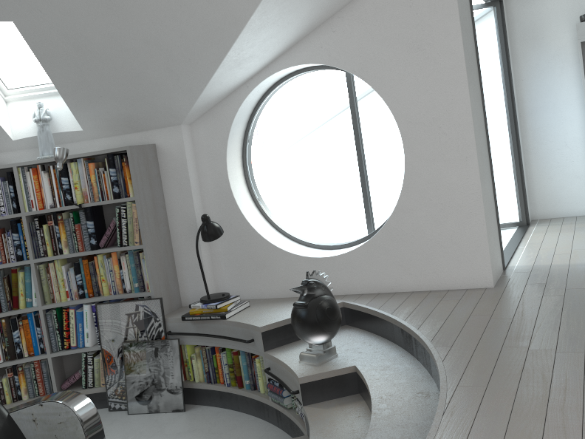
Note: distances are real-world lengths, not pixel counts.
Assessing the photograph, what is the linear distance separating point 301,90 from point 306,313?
33.4 m

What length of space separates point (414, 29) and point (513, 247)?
2.29 meters

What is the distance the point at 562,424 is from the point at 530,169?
519 cm

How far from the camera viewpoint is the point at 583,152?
6.89 metres

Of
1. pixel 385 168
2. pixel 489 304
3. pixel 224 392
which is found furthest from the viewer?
pixel 385 168

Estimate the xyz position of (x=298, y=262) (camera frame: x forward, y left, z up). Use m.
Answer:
(5.13, -0.05, -0.34)

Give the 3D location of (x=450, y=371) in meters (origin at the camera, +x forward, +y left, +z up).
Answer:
(3.09, -0.75, -0.72)

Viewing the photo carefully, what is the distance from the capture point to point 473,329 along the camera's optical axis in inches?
144

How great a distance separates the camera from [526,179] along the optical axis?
715 centimetres

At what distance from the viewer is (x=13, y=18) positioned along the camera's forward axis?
4231mm

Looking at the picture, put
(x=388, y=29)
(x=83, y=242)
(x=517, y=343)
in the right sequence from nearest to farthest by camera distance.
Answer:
(x=517, y=343)
(x=388, y=29)
(x=83, y=242)

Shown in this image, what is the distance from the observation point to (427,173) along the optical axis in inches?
181

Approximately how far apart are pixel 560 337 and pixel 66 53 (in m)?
3.61

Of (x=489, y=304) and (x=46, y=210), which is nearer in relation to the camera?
(x=489, y=304)

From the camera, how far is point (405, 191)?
4680 mm

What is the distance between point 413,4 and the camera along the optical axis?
4449 mm

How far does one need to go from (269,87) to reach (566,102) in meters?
3.52

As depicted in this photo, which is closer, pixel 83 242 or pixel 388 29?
pixel 388 29

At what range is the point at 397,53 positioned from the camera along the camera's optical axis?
4550 millimetres

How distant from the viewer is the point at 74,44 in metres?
4.42

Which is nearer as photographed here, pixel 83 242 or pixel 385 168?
pixel 83 242

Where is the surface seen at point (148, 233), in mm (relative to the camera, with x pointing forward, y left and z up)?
(5167, 1126, -111)

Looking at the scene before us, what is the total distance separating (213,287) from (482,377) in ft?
9.56
